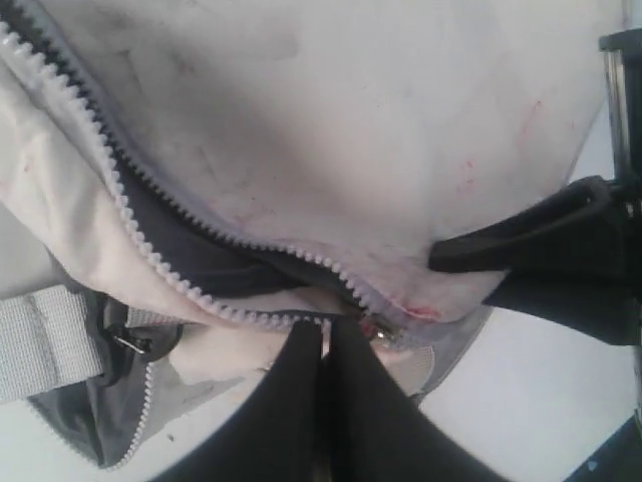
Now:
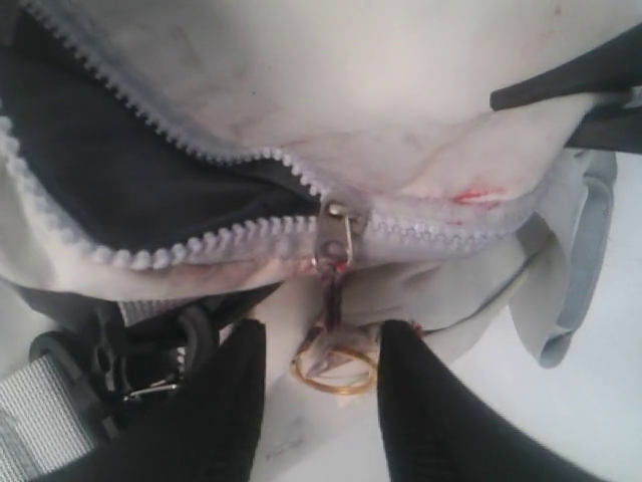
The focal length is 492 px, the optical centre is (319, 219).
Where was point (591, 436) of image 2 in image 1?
[522, 426]
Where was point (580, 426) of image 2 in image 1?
[515, 417]
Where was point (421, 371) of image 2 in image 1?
on the gripper
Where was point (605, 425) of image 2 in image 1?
[536, 420]
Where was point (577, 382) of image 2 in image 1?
[519, 382]
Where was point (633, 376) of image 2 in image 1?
[566, 386]
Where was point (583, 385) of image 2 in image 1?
[523, 385]
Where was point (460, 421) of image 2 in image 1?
on the gripper
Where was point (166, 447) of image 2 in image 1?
on the gripper
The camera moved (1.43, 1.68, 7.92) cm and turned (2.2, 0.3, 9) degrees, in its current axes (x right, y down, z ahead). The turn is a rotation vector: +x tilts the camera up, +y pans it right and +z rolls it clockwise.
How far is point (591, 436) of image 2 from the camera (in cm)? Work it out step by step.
Same point in image 1: (522, 426)
Lens distortion: small
With the camera's turn undone = (522, 426) rotated by (-2.2, -0.3, -9) degrees = (554, 413)
Parallax in x = 554 - 591 = -37 px
Pixels from centre = 554 - 319 = 235 px
Depth = (focal length · move right - pixels from centre · move ahead) / parallax = (492 · 1.43 - 235 · 7.92) / (-37) = (703.56 - 1861.2) / (-37) = -1157.64 / (-37) = 31.3 cm
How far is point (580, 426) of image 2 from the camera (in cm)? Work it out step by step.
Same point in image 1: (515, 417)
Lens distortion: small
With the camera's turn undone = (515, 417) rotated by (-2.2, -0.3, -9) degrees = (545, 405)
Parallax in x = 545 - 580 = -35 px
Pixels from centre = 545 - 319 = 226 px
Depth = (focal length · move right - pixels from centre · move ahead) / parallax = (492 · 1.43 - 226 · 7.92) / (-35) = (703.56 - 1789.92) / (-35) = -1086.36 / (-35) = 31.0 cm
